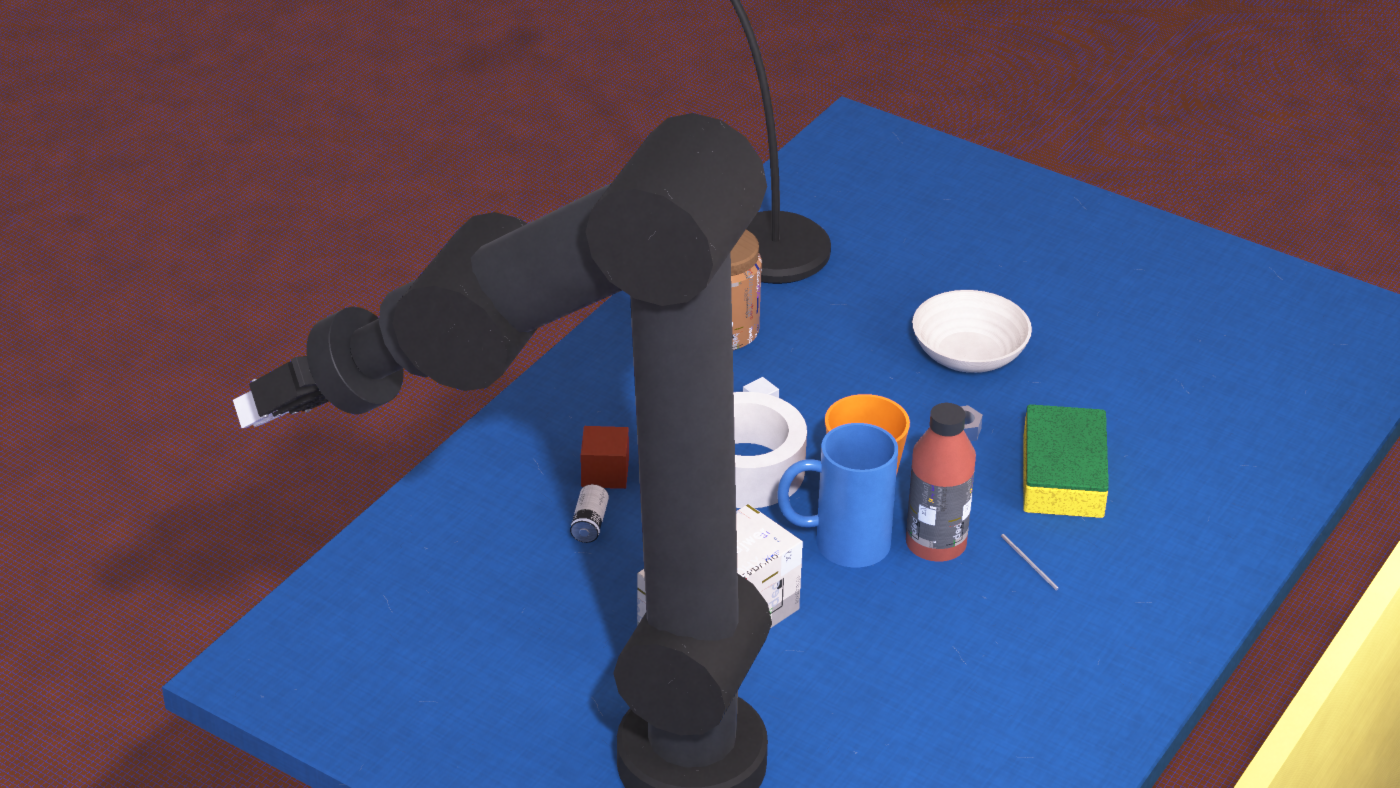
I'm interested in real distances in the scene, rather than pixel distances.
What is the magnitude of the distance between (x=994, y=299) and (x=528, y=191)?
68.27 inches

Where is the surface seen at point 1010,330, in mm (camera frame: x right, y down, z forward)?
(302, -62, 2569)

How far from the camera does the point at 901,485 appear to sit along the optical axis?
2411 millimetres

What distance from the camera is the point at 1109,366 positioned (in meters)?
2.552

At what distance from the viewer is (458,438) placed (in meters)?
2.455

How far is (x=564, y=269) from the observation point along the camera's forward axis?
6.032 ft

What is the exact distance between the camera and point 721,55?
4532mm

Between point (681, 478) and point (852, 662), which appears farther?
point (852, 662)

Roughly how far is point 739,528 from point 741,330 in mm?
350

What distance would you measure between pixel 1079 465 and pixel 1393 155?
7.033 feet

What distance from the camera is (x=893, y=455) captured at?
2272 millimetres

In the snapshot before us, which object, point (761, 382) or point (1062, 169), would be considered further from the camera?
point (1062, 169)

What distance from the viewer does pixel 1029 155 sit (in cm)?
430.3

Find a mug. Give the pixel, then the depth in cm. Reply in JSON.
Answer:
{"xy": [850, 494], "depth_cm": 227.2}

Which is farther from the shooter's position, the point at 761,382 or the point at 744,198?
the point at 761,382

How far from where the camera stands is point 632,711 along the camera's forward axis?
7.006 feet

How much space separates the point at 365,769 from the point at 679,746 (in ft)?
0.855

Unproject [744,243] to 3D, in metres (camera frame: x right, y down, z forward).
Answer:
(0.043, -0.144, 2.520)
